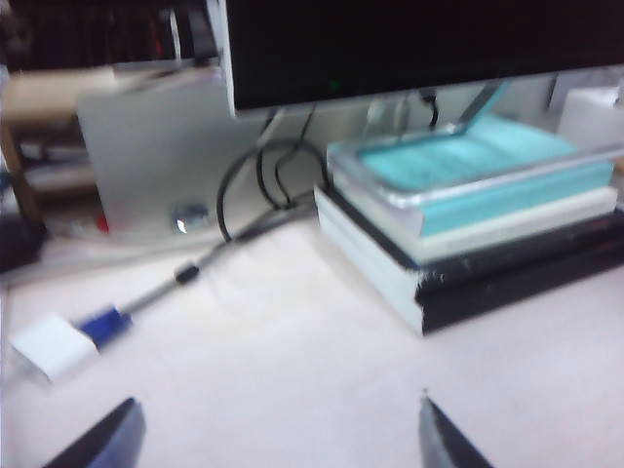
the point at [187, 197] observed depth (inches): 20.6
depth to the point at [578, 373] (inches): 13.7
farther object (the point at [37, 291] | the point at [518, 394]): point at [37, 291]
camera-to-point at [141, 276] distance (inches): 17.8
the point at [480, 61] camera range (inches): 16.2
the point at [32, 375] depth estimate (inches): 13.5
